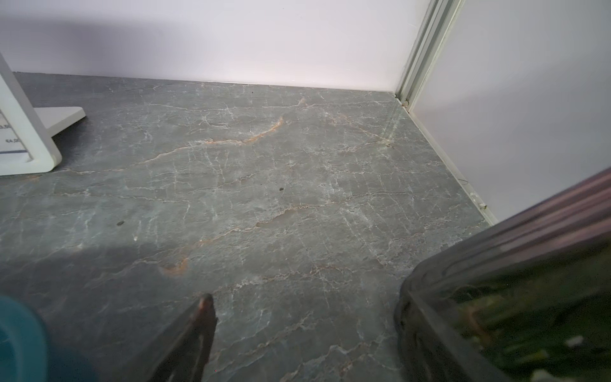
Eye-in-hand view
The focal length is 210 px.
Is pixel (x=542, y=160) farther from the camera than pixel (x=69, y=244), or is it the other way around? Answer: pixel (x=542, y=160)
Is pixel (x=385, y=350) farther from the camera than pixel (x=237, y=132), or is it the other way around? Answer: pixel (x=237, y=132)
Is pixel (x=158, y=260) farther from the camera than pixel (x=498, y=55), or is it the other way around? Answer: pixel (x=498, y=55)
